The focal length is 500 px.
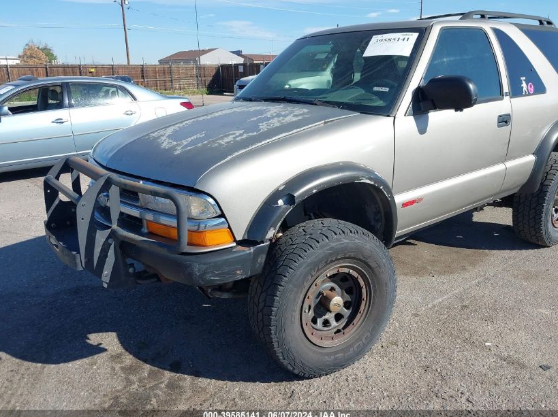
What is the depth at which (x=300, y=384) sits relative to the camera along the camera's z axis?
9.16 ft

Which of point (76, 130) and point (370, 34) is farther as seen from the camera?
point (76, 130)

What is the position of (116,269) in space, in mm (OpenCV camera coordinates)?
(-848, 321, 2610)

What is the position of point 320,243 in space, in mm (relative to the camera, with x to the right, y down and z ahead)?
(218, 182, 2615)

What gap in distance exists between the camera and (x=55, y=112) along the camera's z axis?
7.52 metres

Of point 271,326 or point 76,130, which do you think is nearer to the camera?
point 271,326

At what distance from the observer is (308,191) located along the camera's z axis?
259 centimetres

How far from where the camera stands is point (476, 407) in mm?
2563

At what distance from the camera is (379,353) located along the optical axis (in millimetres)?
3077

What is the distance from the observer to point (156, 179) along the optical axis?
8.53 feet

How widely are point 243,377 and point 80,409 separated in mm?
871

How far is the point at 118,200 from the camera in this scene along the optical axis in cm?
263

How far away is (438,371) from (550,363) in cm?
67

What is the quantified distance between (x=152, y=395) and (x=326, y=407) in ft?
3.06

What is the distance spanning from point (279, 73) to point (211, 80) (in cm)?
3720

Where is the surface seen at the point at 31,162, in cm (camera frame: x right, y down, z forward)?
(-366, -68, 740)

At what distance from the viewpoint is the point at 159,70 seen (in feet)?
121

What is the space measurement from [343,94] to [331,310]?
4.91 ft

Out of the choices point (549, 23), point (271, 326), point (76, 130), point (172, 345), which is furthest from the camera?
point (76, 130)

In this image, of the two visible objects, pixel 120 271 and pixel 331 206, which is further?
pixel 331 206

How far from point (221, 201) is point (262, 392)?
3.59 ft

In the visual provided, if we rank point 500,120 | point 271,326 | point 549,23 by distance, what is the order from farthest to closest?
point 549,23 > point 500,120 > point 271,326

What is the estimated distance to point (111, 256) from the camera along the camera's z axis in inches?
103
